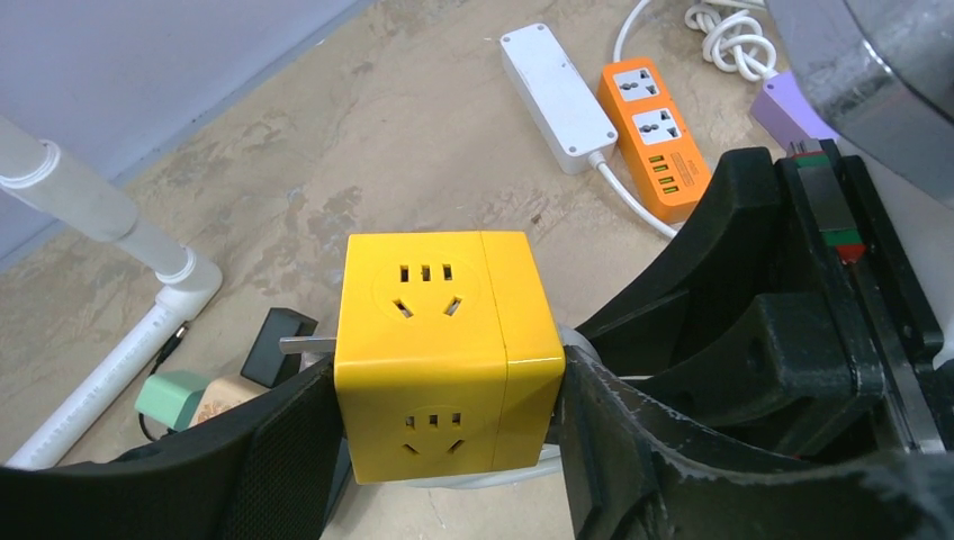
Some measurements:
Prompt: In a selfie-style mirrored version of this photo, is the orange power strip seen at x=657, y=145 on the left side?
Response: yes

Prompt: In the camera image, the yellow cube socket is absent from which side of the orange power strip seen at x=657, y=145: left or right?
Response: right

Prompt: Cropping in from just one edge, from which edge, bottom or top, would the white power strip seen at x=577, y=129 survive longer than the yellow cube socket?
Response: bottom

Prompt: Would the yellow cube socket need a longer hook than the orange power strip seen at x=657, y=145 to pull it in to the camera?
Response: no

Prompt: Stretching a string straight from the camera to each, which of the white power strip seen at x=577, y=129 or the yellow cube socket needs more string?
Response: the white power strip

